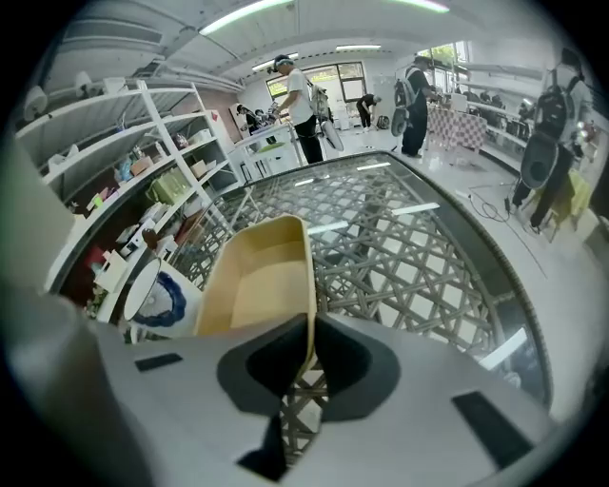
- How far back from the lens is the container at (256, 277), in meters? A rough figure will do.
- 0.15 meters or so.
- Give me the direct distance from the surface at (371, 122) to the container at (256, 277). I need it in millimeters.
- Approximately 5495 millimeters.
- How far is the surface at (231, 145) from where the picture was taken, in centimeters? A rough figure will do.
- The camera is 208 centimeters from the surface at (231, 145).
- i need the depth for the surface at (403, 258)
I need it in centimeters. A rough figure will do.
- 16 centimeters.
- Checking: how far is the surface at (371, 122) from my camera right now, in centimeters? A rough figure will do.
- Somewhere near 354 centimeters.
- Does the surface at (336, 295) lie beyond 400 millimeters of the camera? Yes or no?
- No
